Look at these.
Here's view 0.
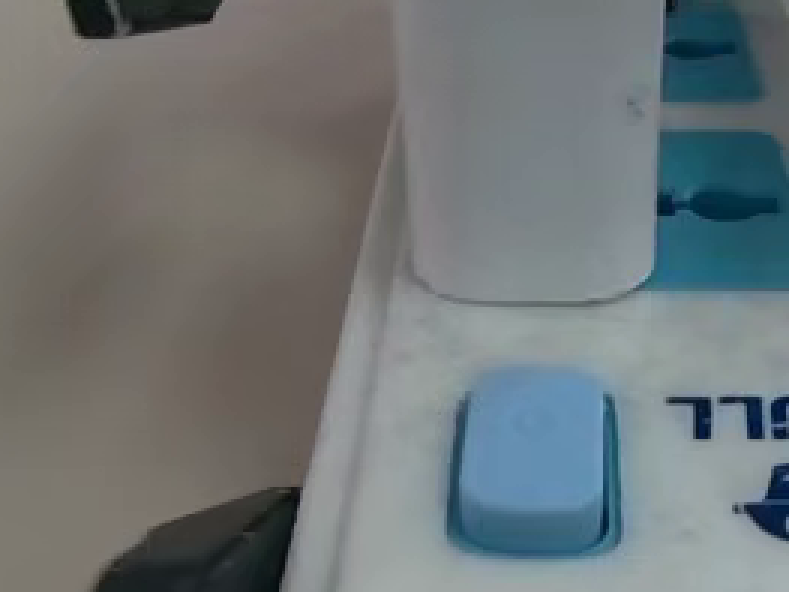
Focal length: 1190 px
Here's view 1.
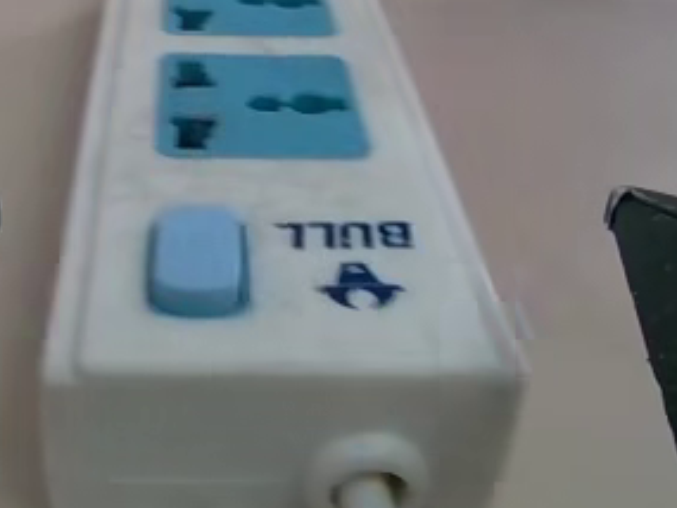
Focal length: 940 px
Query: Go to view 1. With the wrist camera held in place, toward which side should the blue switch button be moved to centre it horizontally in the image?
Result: right
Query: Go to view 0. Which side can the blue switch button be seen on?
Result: right
